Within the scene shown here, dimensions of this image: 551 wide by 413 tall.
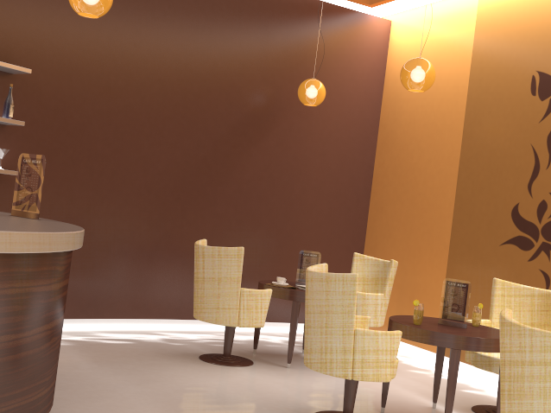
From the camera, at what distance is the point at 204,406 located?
5.09m

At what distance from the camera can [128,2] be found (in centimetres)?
740

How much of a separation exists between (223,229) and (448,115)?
2689mm

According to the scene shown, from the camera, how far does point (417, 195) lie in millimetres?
8394

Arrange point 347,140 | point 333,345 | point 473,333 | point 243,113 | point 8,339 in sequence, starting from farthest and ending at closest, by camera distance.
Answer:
point 347,140
point 243,113
point 473,333
point 333,345
point 8,339

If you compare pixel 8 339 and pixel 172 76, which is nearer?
pixel 8 339

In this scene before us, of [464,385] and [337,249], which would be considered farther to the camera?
[337,249]

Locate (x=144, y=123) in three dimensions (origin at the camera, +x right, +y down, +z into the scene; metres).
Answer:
(-1.30, -0.82, 7.62)

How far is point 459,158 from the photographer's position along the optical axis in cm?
786

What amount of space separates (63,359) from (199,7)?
3.89 meters

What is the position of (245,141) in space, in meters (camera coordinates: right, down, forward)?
(-0.32, -0.71, 8.33)

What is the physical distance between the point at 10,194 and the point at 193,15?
2634mm

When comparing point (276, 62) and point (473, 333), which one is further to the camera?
point (276, 62)

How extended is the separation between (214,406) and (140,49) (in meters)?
3.86

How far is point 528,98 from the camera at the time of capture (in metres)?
7.09

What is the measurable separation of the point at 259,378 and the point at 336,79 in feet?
13.2

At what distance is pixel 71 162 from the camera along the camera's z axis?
23.4 feet

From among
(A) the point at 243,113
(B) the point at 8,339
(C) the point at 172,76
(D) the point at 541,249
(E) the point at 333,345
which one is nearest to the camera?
(B) the point at 8,339

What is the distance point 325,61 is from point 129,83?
7.98 ft

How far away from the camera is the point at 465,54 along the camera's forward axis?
313 inches

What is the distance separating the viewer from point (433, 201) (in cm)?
814

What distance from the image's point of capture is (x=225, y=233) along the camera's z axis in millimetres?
8267

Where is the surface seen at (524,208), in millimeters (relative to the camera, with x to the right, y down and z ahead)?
(2282, 20, 6989)
